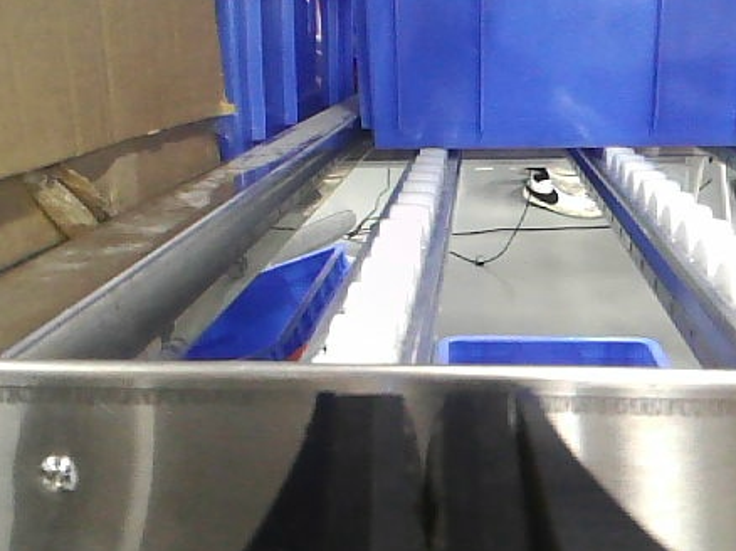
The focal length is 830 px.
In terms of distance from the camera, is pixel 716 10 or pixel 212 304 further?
pixel 716 10

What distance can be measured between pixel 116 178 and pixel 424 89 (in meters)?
0.327

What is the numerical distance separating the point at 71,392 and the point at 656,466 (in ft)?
0.380

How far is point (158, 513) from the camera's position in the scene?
157 millimetres

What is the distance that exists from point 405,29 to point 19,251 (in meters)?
0.404

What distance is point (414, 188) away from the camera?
53.4cm

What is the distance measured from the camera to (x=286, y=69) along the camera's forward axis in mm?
670

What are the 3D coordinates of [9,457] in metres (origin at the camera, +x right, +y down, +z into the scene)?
(-0.069, 0.035, 0.169)

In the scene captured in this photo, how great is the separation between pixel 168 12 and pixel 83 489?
37.3 cm

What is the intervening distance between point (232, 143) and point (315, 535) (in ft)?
1.734

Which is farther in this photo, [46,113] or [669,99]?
[669,99]

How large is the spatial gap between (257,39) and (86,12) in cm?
23.5

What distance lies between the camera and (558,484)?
0.091 m

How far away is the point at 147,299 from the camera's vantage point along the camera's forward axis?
1.117 ft

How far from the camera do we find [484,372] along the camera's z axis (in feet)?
0.649

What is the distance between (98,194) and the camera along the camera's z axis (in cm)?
40.0

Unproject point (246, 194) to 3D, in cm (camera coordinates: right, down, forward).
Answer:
(-6.2, -4.2, 42.4)

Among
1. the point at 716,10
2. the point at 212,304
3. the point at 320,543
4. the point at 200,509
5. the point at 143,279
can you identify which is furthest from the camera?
the point at 716,10

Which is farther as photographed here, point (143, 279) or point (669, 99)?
point (669, 99)

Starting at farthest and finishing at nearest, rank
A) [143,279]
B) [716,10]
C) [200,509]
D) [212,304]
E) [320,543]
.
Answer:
1. [716,10]
2. [212,304]
3. [143,279]
4. [200,509]
5. [320,543]

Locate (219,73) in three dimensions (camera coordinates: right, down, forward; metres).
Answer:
(-0.101, -0.138, 0.567)

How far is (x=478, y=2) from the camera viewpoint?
2.103ft

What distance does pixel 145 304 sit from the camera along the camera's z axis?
0.339 meters
